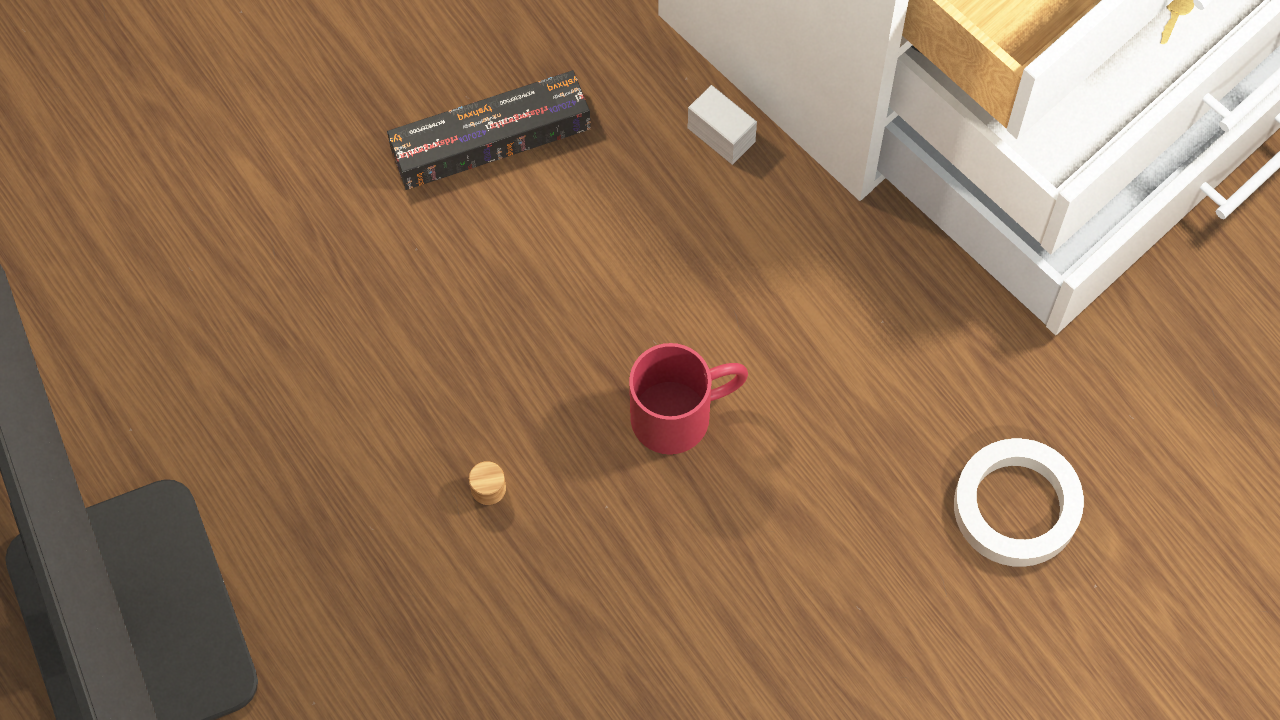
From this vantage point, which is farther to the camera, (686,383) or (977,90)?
(686,383)

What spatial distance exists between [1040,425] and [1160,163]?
0.277 m

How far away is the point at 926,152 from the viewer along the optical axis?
2.267 m

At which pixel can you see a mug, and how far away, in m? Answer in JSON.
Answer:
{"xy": [675, 396], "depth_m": 2.196}

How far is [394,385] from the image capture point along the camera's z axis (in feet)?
7.239

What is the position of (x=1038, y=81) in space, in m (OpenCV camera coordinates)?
(0.308, -0.216, 1.909)

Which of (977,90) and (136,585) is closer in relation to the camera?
(977,90)

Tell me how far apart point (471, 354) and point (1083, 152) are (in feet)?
1.865

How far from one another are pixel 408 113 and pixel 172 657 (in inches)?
21.88

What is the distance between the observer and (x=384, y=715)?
6.874ft

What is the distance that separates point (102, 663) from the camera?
1.759 meters

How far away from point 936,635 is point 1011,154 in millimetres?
418

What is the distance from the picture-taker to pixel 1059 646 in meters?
2.114

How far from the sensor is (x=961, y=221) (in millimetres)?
2195

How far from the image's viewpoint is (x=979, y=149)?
2.065 metres

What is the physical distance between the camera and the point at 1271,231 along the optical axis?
2.257 metres

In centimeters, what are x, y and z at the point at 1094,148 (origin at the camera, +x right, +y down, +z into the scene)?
(39.2, -18.2, 212.8)

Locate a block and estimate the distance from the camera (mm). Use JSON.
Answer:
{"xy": [722, 124], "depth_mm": 2252}
